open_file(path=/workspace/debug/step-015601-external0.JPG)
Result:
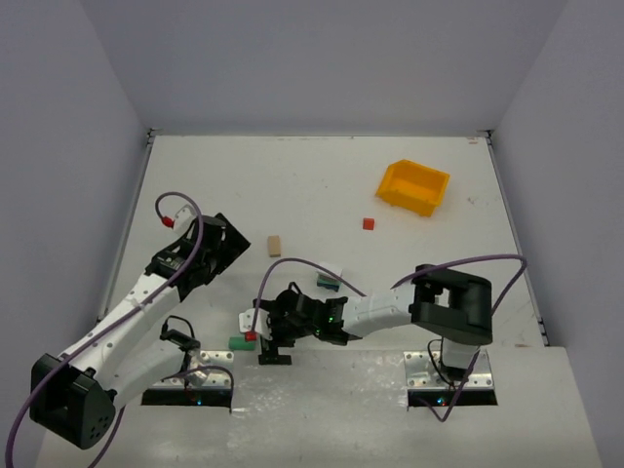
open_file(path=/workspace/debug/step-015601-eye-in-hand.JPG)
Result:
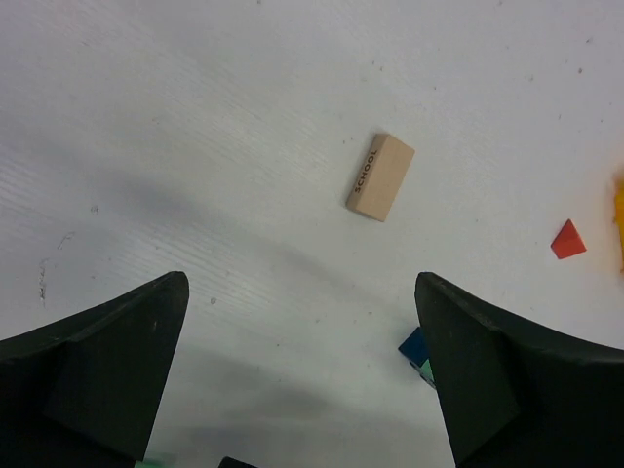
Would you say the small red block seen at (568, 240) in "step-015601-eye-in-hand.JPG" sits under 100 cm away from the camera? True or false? True.
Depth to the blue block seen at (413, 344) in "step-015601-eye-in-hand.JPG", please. Maybe 34.5 cm.
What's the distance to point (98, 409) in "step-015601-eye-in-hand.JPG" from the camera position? About 9.0 cm.
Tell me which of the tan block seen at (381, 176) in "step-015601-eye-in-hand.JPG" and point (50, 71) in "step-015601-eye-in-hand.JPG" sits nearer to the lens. Point (50, 71) in "step-015601-eye-in-hand.JPG" is nearer.
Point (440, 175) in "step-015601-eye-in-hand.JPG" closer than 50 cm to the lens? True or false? True.
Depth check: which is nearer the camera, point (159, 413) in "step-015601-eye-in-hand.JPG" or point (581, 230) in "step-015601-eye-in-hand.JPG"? It looks like point (159, 413) in "step-015601-eye-in-hand.JPG" is nearer.
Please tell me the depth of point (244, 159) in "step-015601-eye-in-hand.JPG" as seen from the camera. Approximately 24.2 cm.
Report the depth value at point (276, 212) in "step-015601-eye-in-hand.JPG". The camera is 26.1 cm from point (276, 212) in "step-015601-eye-in-hand.JPG".
